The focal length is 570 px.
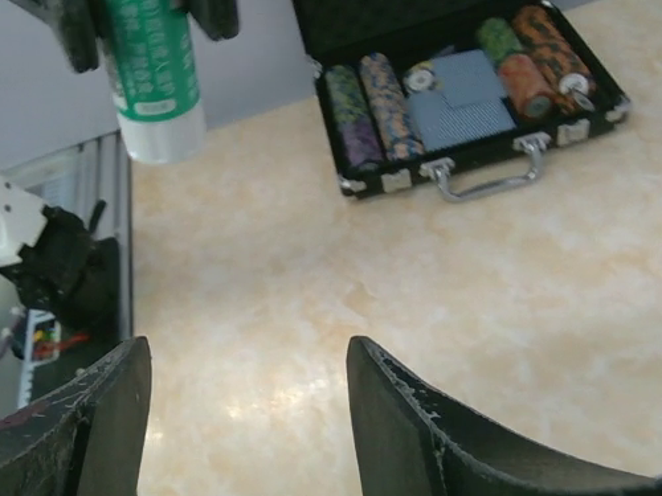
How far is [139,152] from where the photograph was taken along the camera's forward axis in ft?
0.42

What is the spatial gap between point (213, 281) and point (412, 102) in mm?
308

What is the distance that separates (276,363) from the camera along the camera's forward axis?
1.802 ft

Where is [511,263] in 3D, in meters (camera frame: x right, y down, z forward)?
(0.170, 0.016, 0.568)

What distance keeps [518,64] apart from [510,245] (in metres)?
0.22

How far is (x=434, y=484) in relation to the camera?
7.8cm

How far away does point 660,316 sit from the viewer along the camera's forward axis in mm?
512

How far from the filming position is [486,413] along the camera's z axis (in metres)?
0.49

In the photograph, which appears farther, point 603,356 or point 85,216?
point 85,216

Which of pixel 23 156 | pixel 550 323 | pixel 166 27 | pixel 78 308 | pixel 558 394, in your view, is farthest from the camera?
pixel 23 156

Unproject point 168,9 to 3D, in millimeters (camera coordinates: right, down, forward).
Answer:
(-31, -46, 109)

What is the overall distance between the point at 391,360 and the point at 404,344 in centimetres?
42.0

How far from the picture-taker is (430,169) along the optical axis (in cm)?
61.4

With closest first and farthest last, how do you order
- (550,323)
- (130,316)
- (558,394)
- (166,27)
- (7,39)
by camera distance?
(166,27) < (558,394) < (550,323) < (130,316) < (7,39)

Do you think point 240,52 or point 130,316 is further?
point 240,52

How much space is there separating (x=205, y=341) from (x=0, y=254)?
0.699ft

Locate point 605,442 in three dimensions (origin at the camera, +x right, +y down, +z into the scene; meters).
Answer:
(0.210, 0.150, 0.459)

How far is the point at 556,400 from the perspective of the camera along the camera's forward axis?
48.4cm

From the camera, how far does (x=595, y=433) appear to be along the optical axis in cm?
46.4

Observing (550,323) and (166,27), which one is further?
(550,323)

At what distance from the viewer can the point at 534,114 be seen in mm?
641

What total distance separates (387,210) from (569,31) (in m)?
0.30

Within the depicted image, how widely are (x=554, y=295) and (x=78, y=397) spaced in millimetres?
507
